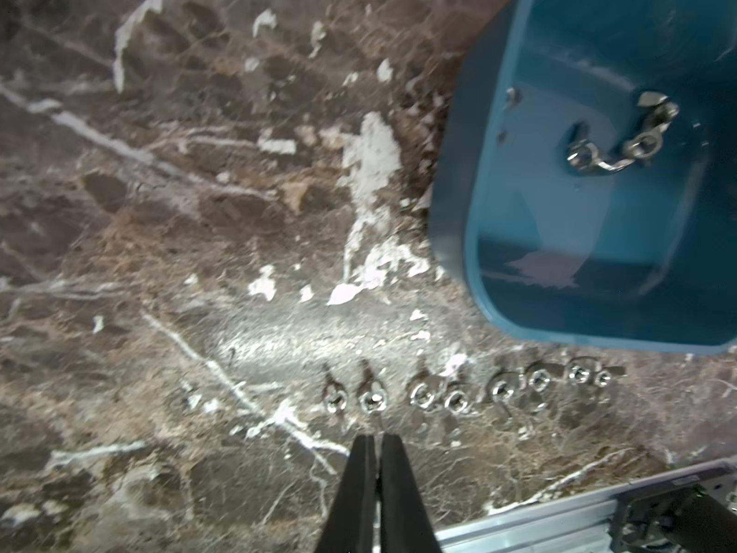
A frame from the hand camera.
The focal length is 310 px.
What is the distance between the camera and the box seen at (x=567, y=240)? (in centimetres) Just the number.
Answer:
22
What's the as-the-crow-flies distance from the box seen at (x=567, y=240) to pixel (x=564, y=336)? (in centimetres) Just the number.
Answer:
10
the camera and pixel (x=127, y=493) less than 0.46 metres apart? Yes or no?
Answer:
Yes.
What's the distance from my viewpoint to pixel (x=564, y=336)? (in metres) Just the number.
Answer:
0.15
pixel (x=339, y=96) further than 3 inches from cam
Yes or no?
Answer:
Yes.
